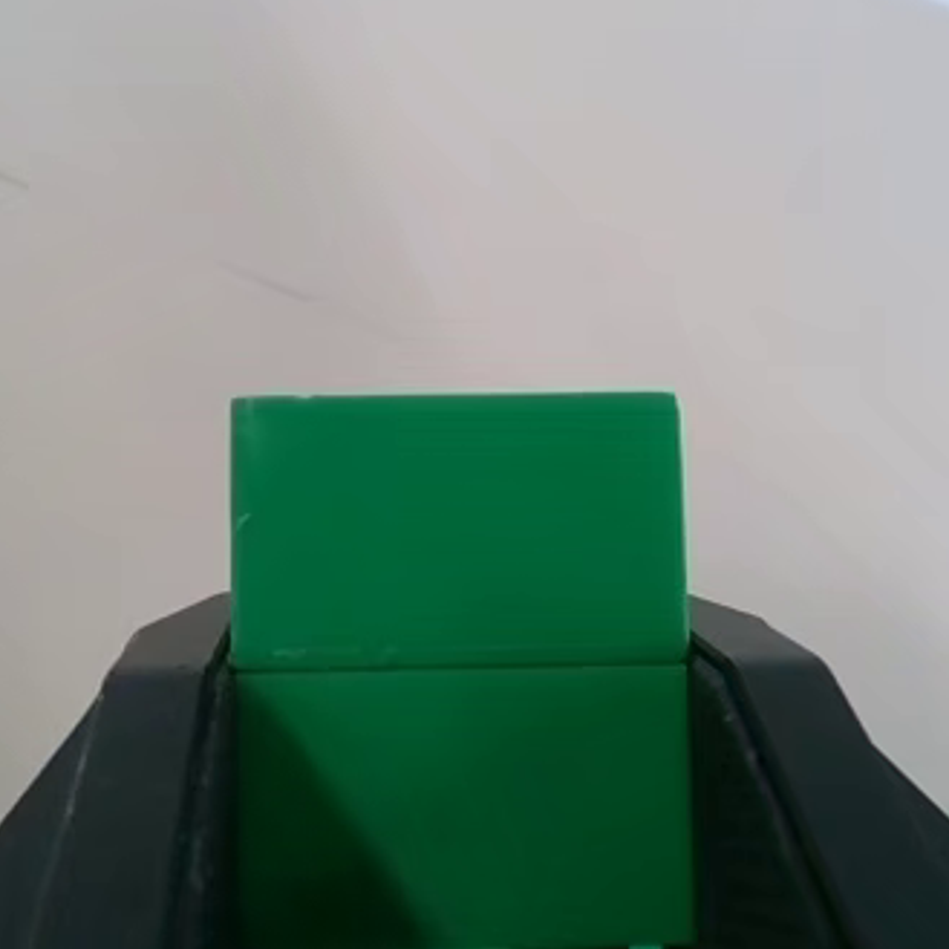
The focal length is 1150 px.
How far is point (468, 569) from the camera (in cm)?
8.0
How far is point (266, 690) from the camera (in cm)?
7.9
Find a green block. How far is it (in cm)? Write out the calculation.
Location: (408, 529)
Endpoints: (236, 534), (683, 528)
Size in the image = sqrt((683 - 236)^2 + (534 - 528)^2) = 447 px
True size: about 3.2 cm
Distance = focal length * true size / size in the image = 1150 * 3.2 / 447 = 8.2 cm
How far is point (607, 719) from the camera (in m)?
0.08
